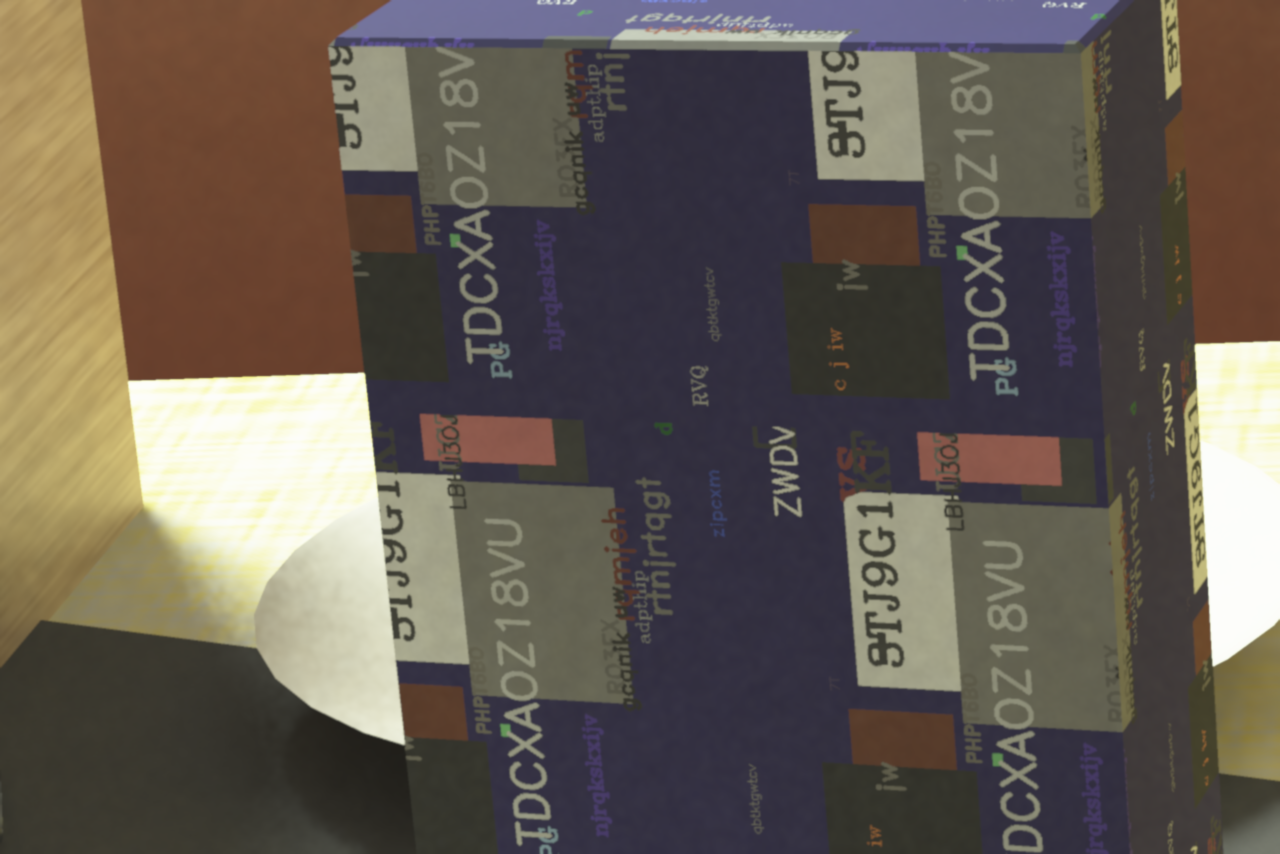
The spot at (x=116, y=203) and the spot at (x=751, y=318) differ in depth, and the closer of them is the spot at (x=751, y=318).
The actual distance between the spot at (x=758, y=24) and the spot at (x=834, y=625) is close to 67 millimetres.
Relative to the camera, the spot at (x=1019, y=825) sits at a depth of 579 millimetres.
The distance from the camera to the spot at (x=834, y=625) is 578 millimetres.
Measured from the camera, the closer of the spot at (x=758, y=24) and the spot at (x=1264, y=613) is the spot at (x=758, y=24).
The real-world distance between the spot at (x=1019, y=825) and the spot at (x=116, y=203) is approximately 691 millimetres.
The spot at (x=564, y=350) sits 579 millimetres from the camera.
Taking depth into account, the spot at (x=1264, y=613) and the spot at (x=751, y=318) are 273 millimetres apart.
